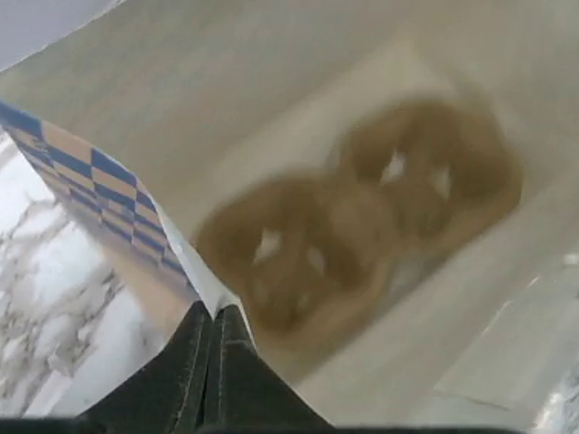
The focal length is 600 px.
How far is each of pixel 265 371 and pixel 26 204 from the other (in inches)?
20.85

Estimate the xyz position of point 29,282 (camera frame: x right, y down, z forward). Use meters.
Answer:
(-0.238, 0.060, 0.530)

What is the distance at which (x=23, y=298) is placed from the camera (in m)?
0.523

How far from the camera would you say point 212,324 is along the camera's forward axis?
4.85 inches

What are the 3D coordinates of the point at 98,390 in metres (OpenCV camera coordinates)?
(-0.162, 0.147, 0.491)

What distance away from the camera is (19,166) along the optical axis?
1.896ft

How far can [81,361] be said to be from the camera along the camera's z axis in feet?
1.645

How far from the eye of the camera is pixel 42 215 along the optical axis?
1.829ft

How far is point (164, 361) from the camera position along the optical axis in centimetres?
10.0

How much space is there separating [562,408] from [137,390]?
0.491 metres

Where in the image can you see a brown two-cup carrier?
[360, 226]

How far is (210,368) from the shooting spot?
9.8 cm

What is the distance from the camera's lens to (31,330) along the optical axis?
511mm
